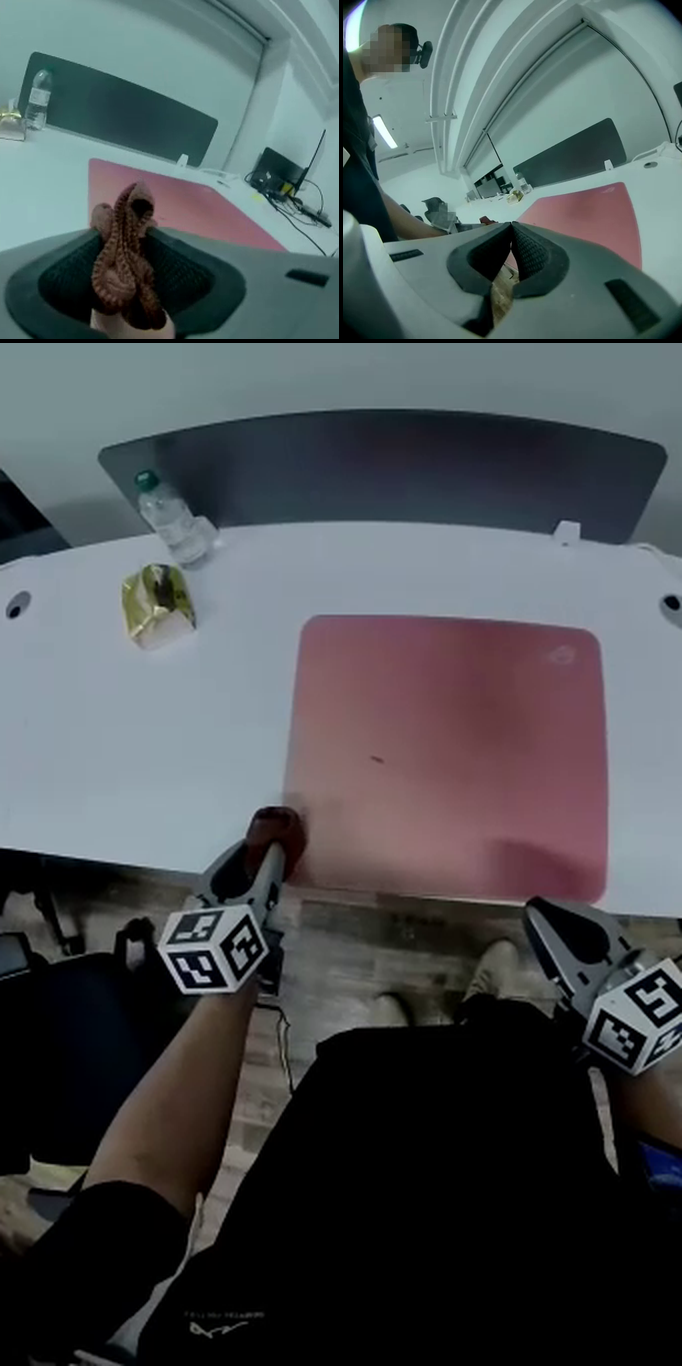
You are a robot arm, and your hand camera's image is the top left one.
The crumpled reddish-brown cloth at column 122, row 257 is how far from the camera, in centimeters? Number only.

9.6

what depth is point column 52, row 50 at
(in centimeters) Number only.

53.9

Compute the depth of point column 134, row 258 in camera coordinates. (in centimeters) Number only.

9.8

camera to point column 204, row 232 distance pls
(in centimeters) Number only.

30.3

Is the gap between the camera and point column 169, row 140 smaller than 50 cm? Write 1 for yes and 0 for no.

0

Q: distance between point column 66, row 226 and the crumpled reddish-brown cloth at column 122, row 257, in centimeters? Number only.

12.4

